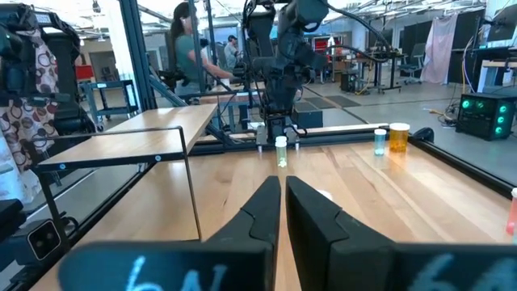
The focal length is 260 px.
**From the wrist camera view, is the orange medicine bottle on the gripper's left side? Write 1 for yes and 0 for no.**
0

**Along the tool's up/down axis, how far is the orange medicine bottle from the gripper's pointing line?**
17.2 cm down

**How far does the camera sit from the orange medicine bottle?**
36.7 cm

